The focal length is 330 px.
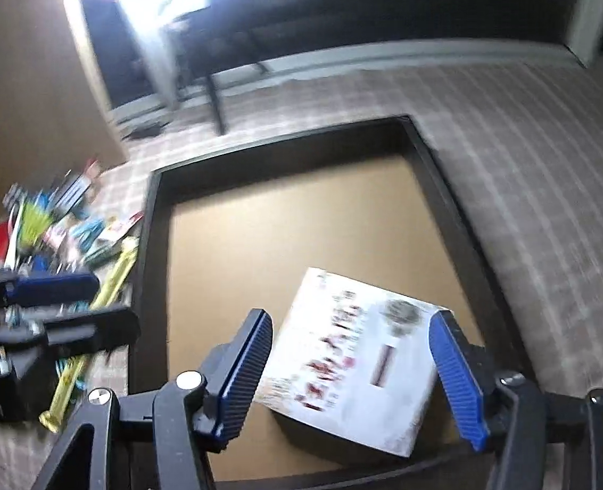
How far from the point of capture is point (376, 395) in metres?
0.221

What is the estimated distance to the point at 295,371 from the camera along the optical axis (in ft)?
0.799

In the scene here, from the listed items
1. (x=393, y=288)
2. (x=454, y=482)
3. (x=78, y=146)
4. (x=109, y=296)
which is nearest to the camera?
(x=454, y=482)

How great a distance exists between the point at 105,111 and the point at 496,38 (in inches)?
28.04

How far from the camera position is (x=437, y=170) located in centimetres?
31.0

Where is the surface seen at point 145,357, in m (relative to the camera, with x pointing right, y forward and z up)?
(-0.149, 0.270, -0.104)

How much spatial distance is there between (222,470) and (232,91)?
0.553 meters

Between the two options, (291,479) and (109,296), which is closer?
(291,479)

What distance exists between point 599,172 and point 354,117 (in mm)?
383

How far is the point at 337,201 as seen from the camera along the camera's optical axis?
0.364 meters

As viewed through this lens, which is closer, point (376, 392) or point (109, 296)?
point (376, 392)

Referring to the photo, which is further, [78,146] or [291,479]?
[78,146]

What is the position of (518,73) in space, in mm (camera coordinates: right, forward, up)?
(404, 462, 330)

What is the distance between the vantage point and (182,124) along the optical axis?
0.511 metres

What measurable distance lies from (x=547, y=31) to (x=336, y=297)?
69.9 centimetres

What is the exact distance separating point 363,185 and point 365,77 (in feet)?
0.825

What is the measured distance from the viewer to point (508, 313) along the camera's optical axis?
0.726ft

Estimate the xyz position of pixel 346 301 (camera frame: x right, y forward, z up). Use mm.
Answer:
(36, 264, -46)

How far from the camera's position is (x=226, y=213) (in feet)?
1.256

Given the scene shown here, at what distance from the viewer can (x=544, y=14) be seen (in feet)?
1.305

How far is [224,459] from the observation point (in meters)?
0.245

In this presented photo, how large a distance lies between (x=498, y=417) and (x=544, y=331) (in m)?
0.269

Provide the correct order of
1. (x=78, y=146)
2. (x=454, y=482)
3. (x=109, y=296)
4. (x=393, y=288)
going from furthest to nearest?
(x=78, y=146), (x=109, y=296), (x=393, y=288), (x=454, y=482)
